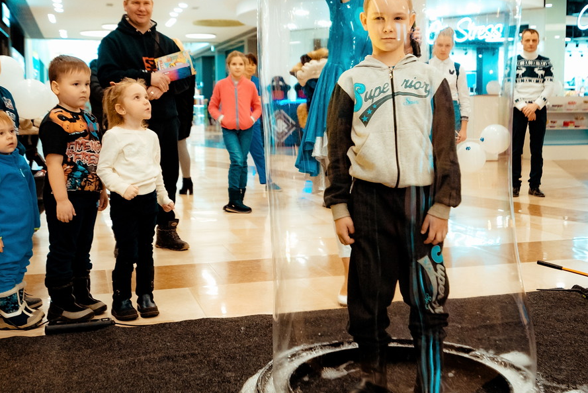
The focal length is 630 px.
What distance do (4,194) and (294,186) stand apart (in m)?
1.35

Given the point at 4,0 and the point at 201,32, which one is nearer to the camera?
the point at 4,0

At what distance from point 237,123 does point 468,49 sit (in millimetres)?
3964

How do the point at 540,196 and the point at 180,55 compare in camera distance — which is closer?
the point at 180,55

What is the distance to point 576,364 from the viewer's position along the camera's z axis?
213 cm

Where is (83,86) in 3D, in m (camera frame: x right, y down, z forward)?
(-0.88, -0.46, 2.66)

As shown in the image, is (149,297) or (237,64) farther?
(237,64)

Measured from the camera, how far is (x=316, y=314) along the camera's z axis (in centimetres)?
193

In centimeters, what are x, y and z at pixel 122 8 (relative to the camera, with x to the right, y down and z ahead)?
(-487, -533, 1779)

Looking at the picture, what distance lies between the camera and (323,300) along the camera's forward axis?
193 cm

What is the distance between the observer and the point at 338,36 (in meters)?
1.79

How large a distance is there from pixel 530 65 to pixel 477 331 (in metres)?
4.78

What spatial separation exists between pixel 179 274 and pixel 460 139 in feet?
7.06

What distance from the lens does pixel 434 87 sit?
1.62 m

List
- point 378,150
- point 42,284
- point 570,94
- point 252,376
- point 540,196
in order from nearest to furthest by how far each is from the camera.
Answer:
1. point 378,150
2. point 252,376
3. point 42,284
4. point 540,196
5. point 570,94

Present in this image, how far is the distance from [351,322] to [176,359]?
744 mm

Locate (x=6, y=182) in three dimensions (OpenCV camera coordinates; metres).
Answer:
(-1.16, -0.06, 2.59)

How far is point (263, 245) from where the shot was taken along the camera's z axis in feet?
13.9

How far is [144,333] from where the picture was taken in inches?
98.5

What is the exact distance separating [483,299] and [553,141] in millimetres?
11580

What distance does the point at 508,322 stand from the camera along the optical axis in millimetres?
1844

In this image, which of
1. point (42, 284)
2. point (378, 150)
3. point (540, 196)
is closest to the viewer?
point (378, 150)

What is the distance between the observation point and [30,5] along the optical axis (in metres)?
16.9
